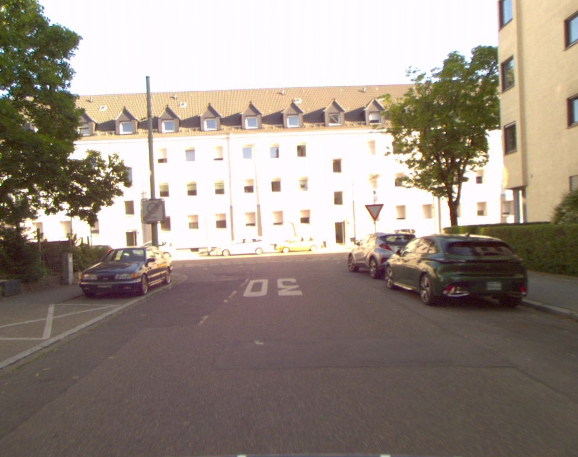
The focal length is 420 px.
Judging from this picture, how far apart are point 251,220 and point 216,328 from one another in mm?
32309

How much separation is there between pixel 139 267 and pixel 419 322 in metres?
7.70

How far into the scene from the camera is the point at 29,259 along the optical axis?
39.5 feet

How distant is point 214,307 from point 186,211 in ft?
96.0

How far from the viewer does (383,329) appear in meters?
7.40

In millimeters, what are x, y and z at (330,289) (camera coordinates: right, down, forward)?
(1058, 1779, 12471)

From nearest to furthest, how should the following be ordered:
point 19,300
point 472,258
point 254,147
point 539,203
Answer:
point 472,258 < point 19,300 < point 539,203 < point 254,147

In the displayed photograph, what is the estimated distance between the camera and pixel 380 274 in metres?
13.8

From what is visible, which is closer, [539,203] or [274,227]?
[539,203]

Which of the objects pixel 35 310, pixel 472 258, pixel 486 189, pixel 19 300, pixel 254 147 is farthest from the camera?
pixel 486 189

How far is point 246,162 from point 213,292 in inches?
1105

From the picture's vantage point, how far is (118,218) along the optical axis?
3698 cm

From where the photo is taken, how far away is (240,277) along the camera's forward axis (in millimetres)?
16510

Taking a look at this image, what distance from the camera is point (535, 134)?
18117 mm

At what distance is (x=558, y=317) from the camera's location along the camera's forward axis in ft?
26.7

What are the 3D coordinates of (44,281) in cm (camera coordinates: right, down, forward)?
(-823, 176, 1321)

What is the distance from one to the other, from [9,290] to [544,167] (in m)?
19.1

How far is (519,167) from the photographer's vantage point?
18.9m

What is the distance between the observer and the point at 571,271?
11152mm

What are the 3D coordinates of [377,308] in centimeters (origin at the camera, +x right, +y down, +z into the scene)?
(181, 175, 951)

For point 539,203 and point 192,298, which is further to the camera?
point 539,203

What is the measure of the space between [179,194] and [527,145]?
27.5 metres

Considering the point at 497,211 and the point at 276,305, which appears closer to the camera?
the point at 276,305
